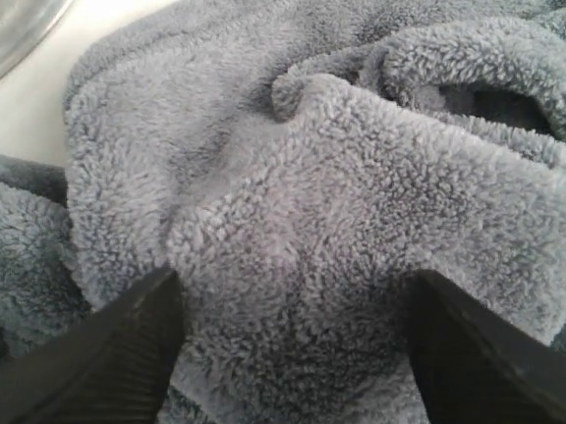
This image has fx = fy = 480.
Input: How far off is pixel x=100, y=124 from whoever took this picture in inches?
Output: 5.9
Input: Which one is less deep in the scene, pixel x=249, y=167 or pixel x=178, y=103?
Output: pixel x=249, y=167
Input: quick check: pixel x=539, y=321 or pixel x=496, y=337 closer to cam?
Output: pixel x=496, y=337
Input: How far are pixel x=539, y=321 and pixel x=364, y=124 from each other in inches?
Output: 2.6
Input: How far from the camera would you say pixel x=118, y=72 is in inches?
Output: 6.5
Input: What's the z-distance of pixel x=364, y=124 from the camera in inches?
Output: 4.8
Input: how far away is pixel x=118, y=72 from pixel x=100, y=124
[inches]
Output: 0.9
